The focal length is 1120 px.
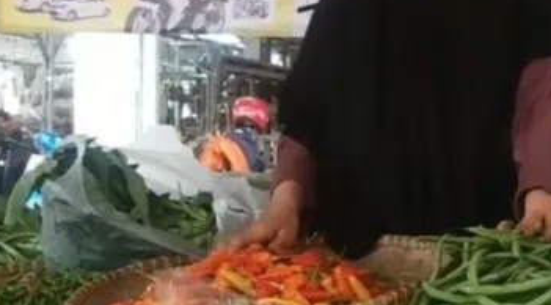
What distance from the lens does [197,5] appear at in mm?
5835

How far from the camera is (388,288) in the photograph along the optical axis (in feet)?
7.92

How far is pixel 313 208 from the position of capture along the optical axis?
2.98 meters

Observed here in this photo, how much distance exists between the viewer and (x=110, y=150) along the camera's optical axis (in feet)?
11.5

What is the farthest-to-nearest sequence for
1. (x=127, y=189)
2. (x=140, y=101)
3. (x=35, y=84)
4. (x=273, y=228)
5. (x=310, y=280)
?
(x=35, y=84)
(x=140, y=101)
(x=127, y=189)
(x=273, y=228)
(x=310, y=280)

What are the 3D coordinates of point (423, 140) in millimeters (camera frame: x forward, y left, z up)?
(2827, -375, 30)

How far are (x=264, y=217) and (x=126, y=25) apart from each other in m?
3.23

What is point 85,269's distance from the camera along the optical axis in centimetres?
284

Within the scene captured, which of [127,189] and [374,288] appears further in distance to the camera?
[127,189]

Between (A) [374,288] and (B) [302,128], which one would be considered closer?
(A) [374,288]

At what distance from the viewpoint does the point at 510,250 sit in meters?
2.32

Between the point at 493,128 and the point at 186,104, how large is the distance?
18.4 feet

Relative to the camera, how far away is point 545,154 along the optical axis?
2.68 m

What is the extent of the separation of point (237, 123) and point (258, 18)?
1797 millimetres

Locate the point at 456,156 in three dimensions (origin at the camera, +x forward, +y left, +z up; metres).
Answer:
(2.83, -0.46, -0.01)

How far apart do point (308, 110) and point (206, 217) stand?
25.4 inches

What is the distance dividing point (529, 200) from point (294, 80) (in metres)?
0.71

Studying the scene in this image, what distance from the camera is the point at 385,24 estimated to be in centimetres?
287

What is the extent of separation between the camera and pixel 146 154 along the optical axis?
13.5 feet

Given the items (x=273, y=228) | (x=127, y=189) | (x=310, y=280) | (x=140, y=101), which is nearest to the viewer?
(x=310, y=280)

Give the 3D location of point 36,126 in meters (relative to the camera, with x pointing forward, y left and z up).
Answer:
(9.99, 2.12, 0.23)

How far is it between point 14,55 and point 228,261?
794 cm
